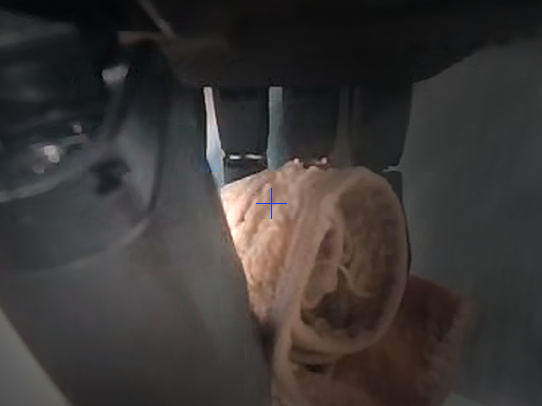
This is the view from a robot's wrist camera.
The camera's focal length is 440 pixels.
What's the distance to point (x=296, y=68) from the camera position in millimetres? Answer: The depth is 70 millimeters.
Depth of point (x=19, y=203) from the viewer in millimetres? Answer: 54 millimeters, roughly.
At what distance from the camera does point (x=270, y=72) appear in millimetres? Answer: Point (x=270, y=72) sits about 71 millimeters away.
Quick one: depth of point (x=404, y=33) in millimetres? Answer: That's 61 millimeters.
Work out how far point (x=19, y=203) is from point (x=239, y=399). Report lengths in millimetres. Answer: Approximately 57 millimeters.
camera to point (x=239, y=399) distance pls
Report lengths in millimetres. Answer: I'd say 88 millimeters.
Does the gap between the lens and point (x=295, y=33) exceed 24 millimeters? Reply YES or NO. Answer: YES
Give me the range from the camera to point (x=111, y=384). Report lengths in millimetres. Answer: Its depth is about 77 millimeters.
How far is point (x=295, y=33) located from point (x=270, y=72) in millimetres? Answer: roughly 11 millimeters
